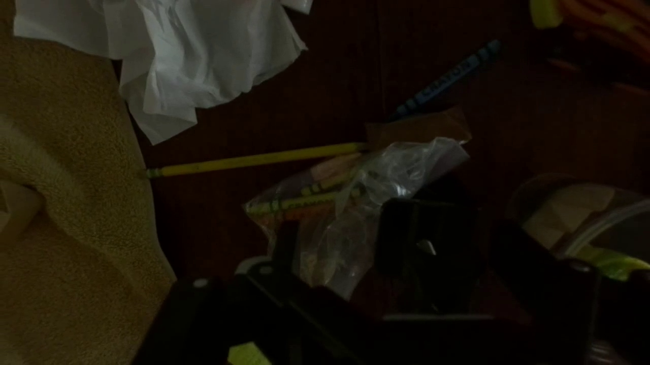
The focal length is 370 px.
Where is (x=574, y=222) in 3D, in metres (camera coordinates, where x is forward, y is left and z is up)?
(0.216, -0.142, -0.021)

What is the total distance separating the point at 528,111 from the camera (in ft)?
0.801

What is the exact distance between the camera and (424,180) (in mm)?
221

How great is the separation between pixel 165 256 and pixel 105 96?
0.131 m

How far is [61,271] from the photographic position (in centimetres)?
30.7

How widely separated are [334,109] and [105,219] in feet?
0.619

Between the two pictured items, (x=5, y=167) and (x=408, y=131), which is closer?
(x=408, y=131)

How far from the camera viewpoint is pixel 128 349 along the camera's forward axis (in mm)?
329

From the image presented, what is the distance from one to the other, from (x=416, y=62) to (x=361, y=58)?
35mm

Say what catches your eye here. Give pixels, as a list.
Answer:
- clear cup [607, 221]

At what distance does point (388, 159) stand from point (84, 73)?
8.42 inches

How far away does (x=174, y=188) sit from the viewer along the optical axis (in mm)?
285

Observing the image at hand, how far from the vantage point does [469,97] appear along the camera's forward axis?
245 mm

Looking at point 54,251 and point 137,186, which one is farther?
point 54,251

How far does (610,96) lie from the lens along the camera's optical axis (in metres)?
0.236

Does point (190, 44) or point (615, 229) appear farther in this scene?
point (615, 229)

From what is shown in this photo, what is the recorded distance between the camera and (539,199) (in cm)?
23.6

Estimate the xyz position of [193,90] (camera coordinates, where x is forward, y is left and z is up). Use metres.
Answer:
(0.237, 0.085, 0.060)
